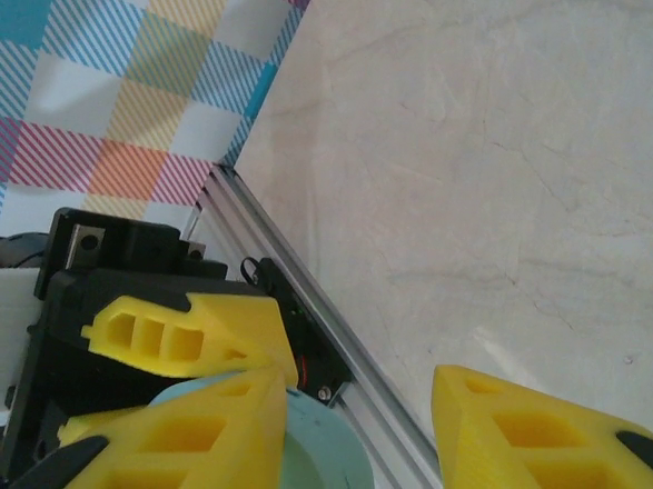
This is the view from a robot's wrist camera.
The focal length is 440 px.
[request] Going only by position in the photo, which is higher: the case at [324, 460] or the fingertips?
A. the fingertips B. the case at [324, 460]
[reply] A
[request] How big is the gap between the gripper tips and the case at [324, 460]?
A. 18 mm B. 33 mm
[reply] A
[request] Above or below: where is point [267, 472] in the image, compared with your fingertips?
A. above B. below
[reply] B
